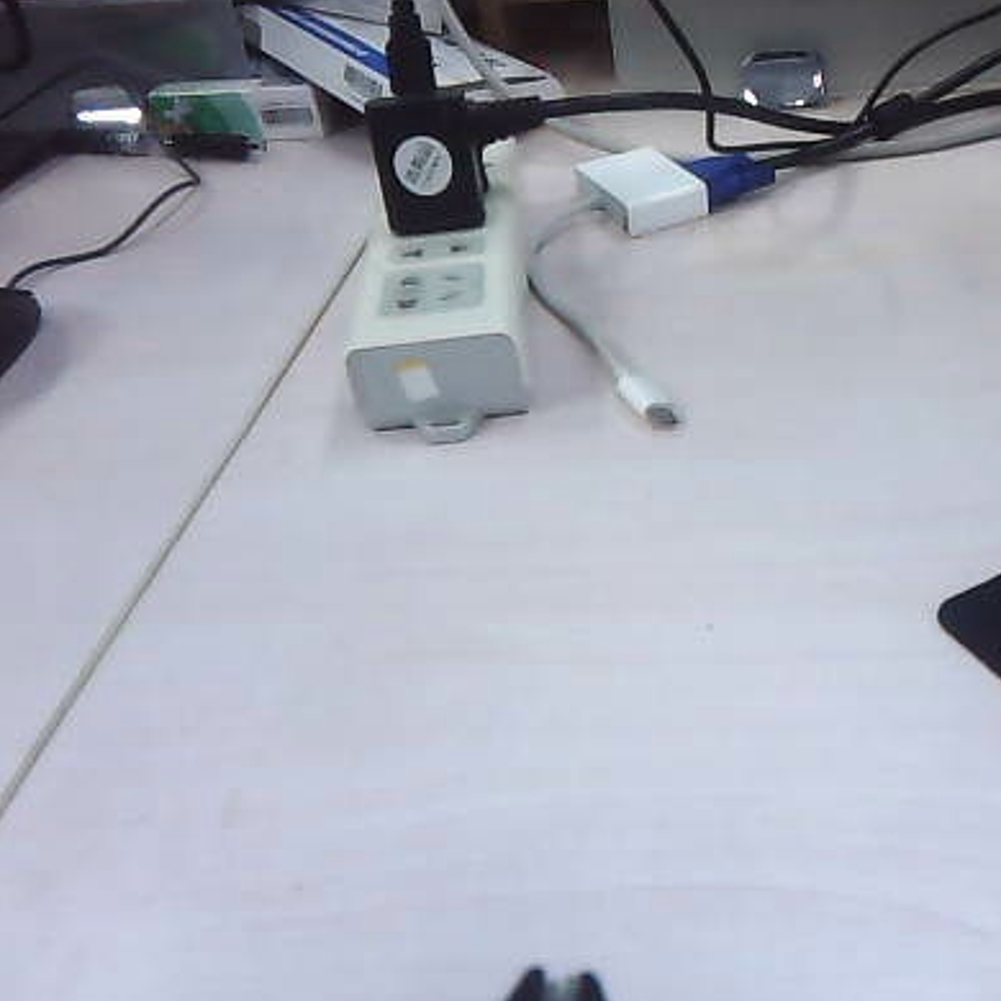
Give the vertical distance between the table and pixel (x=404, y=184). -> Its height is 55 millimeters.
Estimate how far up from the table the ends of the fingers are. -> The tips are 119 millimeters up.
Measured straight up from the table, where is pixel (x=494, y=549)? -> Its height is 0 millimeters.
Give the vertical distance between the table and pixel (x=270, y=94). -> Its height is 26 millimeters.
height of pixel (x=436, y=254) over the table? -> It's 36 millimeters up.
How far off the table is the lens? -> It's 206 millimeters up.
